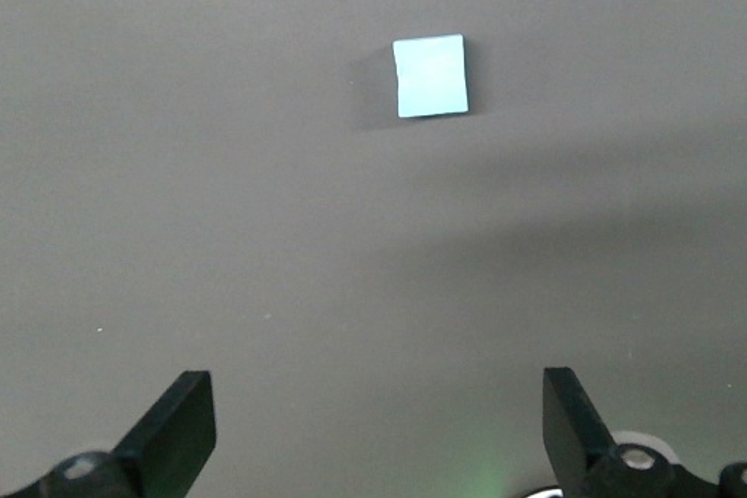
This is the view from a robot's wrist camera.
**Is the light blue block at x=429, y=62 within a radius of 20 cm around the gripper fingertips? Reply YES or NO.**
NO

